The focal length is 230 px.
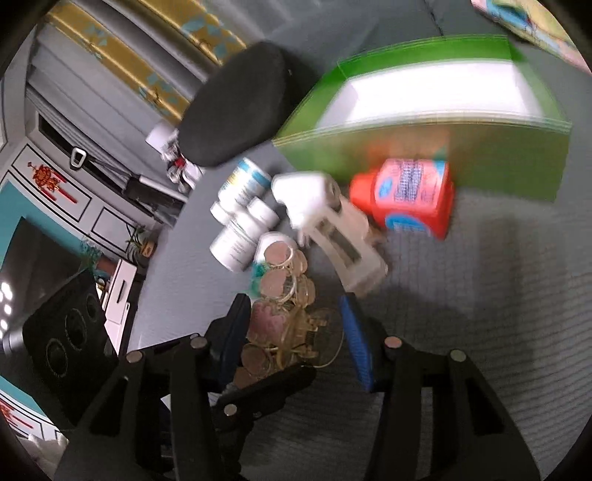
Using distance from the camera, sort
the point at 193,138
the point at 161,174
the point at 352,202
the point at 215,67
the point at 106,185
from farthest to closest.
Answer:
the point at 106,185 → the point at 161,174 → the point at 215,67 → the point at 193,138 → the point at 352,202

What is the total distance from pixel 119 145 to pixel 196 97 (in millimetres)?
1334

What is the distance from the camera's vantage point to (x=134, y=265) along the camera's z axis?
182.7 centimetres

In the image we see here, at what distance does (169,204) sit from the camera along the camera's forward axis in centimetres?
130.8

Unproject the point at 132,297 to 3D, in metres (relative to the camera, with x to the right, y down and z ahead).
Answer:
(-1.601, 0.537, 1.724)

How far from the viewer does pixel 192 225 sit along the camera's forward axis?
0.451 m

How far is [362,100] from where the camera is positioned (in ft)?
0.992

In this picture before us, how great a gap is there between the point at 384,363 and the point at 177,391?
2.70 inches

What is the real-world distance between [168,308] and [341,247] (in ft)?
1.115

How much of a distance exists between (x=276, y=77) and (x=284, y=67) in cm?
2.8

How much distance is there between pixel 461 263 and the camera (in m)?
0.124

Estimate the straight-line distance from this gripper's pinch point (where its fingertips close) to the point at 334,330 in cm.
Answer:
5.0

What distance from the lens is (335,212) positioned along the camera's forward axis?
0.190 metres

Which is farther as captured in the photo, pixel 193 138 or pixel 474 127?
pixel 193 138

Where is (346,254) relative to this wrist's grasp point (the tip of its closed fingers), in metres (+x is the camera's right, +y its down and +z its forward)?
(0.034, -0.027, 0.034)

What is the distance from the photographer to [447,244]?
0.137m

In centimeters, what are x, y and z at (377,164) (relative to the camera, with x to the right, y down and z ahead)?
(7.1, -6.8, 18.5)

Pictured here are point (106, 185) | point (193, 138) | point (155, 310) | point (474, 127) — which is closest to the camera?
point (474, 127)

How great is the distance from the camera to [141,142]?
1214 millimetres

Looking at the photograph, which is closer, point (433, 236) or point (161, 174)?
point (433, 236)

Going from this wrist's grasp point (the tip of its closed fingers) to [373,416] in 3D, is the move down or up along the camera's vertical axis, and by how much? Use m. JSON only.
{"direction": "down", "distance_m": 0.075}

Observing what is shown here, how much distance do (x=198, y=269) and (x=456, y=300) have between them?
1.128ft

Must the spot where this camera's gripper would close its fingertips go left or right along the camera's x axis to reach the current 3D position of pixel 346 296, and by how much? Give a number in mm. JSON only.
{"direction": "right", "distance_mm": 24}

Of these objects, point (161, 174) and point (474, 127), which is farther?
point (161, 174)

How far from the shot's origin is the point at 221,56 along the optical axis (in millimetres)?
735

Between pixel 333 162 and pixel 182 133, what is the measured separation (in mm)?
524

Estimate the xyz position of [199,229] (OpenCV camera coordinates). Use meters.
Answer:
(-0.192, -0.023, 0.414)
